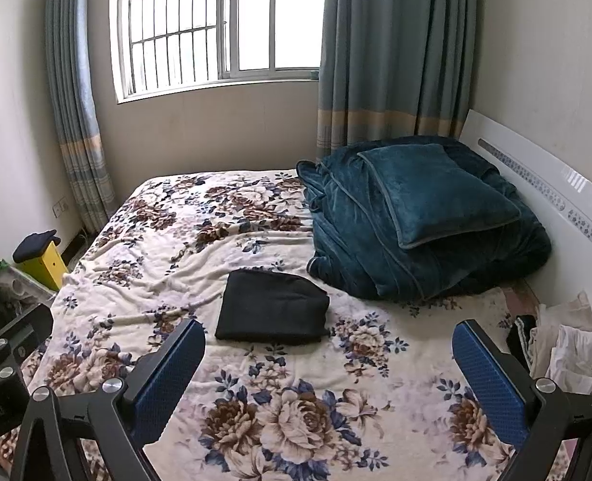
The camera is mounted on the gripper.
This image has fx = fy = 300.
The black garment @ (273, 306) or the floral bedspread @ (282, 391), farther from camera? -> The black garment.
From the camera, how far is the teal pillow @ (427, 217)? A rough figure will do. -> Roughly 0.77 metres.
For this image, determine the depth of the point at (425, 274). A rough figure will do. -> Roughly 0.76 metres.
